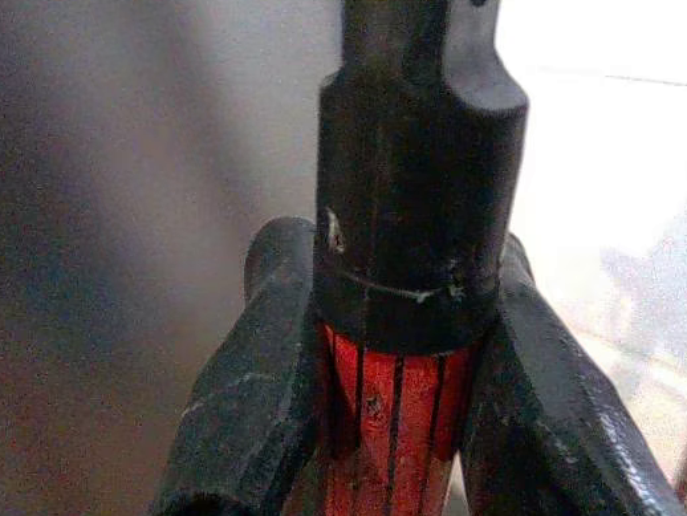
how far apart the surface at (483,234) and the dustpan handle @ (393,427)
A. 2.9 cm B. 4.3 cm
A.
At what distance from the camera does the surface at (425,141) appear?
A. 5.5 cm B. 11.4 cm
A.
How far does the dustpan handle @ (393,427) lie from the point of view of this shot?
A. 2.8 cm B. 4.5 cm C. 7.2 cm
C.
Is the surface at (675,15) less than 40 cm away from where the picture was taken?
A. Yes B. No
A.
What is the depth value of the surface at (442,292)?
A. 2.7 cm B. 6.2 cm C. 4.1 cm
B.
